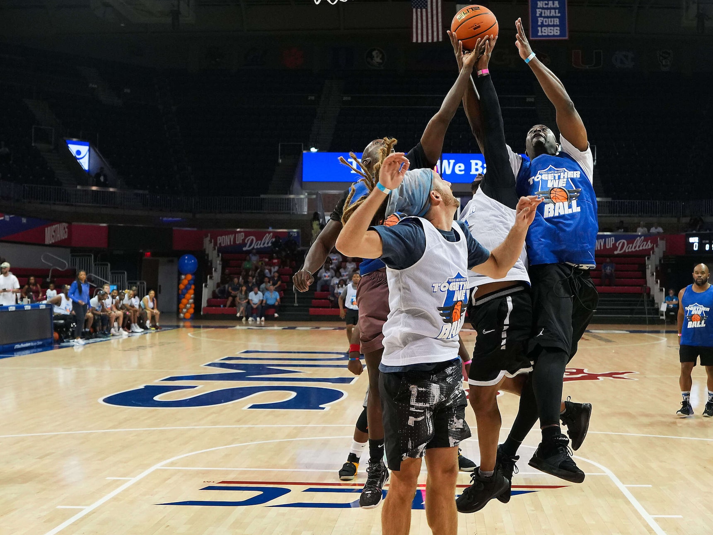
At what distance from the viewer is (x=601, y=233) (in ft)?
104

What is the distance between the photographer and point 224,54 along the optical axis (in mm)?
38789

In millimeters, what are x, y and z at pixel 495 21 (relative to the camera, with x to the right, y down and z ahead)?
(686, -1214, 4121)

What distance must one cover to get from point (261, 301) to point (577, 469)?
2504 centimetres

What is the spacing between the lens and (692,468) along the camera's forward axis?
6797 millimetres

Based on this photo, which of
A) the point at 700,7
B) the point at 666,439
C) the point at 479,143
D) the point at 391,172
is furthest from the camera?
the point at 700,7

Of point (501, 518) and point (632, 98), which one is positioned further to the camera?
point (632, 98)

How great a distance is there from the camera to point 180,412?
1015cm

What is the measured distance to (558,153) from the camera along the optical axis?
467 centimetres

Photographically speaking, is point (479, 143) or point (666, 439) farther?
point (666, 439)

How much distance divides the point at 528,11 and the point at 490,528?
111ft

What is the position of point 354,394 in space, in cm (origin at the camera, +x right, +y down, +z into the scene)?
(-2, 176, 1162)

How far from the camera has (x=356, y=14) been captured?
118 ft

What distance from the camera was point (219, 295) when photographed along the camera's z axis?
32705mm

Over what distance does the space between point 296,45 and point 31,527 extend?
35293 millimetres

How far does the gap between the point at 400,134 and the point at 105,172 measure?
12.1 m

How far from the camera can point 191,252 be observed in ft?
109

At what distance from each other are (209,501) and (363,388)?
21.3 ft

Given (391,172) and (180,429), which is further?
(180,429)

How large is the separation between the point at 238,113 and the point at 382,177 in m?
35.3

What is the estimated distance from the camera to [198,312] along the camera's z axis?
3397 centimetres

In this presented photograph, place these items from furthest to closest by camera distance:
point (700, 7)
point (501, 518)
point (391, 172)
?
point (700, 7), point (501, 518), point (391, 172)

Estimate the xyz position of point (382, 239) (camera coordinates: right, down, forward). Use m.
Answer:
(0.11, -0.11, 3.45)
